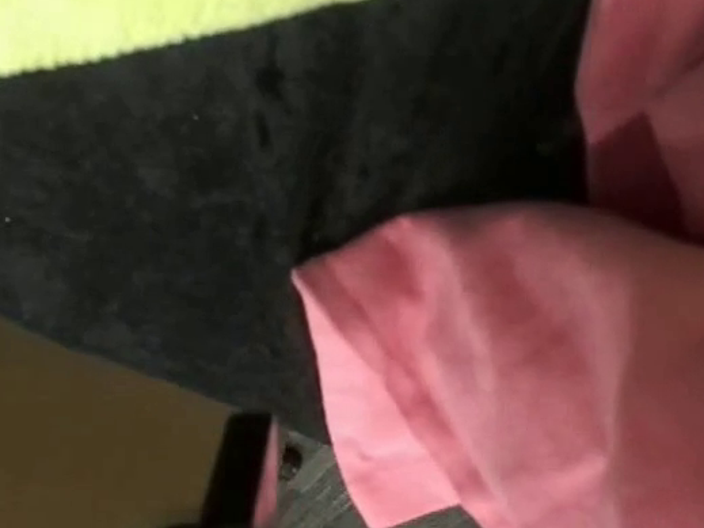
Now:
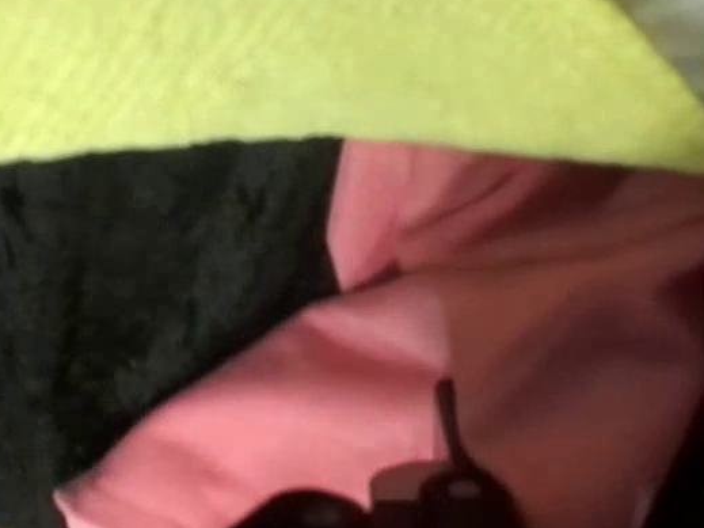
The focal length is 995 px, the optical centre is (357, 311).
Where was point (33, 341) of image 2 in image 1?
[281, 221]
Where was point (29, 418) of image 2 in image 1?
[275, 299]
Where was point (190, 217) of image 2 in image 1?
[430, 83]
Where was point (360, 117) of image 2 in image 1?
out of view
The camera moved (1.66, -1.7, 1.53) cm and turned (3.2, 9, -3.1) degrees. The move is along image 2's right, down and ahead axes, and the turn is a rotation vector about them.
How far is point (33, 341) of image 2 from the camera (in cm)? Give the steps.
Match in image 1: (281, 221)
Lens distortion: small
With the camera's turn undone = (281, 221) rotated by (-3.2, -9, 3.1) degrees = (125, 267)
Disparity in x = 125 − 33 = 92 px
Pixels from centre = 125 − 357 = -232 px
Depth = (focal length × move right − pixels from centre × move ahead) / disparity = (995 × 1.66 − (-232) × 1.53) / 92 = (1651.7 − (-354.96)) / 92 = 2006.66 / 92 = 21.8 cm
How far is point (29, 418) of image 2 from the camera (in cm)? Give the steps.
Match in image 1: (275, 299)
Lens distortion: small
With the camera's turn undone = (275, 299) rotated by (-3.2, -9, 3.1) degrees = (113, 346)
Disparity in x = 113 − 29 = 84 px
Pixels from centre = 113 − 357 = -244 px
Depth = (focal length × move right − pixels from centre × move ahead) / disparity = (995 × 1.66 − (-244) × 1.53) / 84 = (1651.7 − (-373.32)) / 84 = 2025.02 / 84 = 24.1 cm
